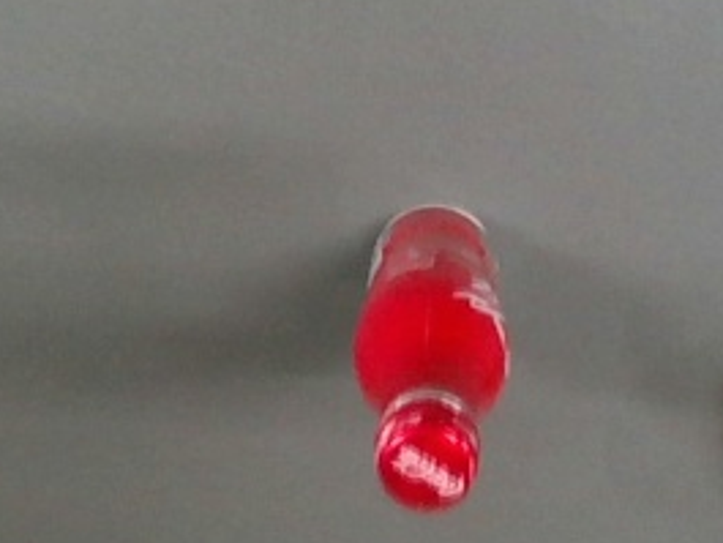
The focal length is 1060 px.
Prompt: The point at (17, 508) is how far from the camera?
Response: 49.2 centimeters

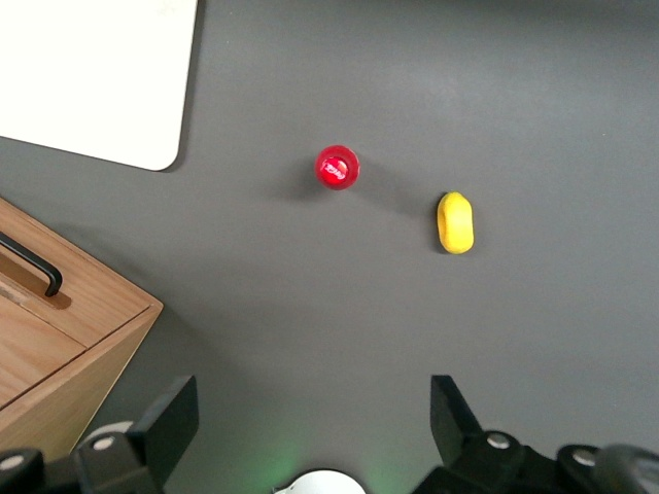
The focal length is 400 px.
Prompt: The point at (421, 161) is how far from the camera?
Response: 55.1 centimeters

